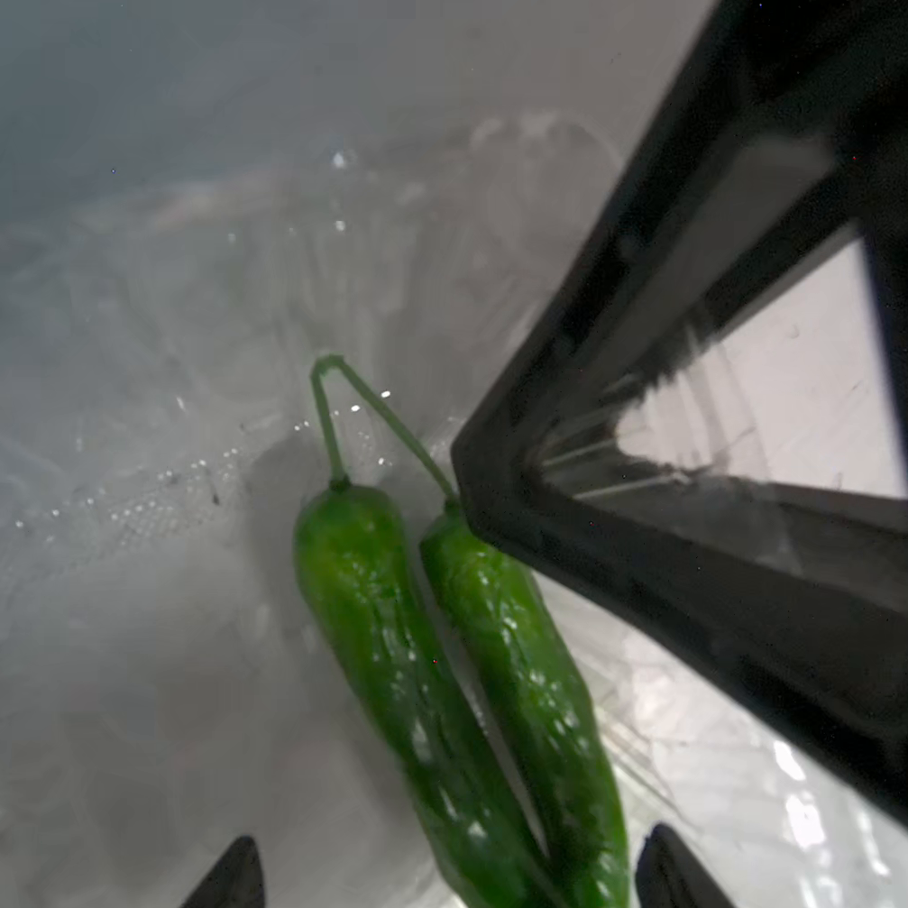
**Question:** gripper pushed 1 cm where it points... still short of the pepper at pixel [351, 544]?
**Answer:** yes

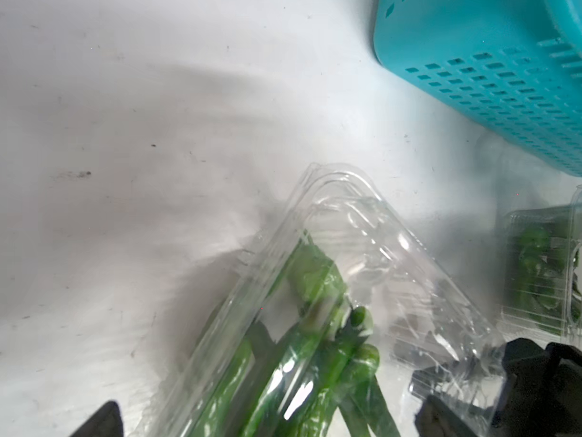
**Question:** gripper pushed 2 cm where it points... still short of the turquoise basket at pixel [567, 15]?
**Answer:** yes

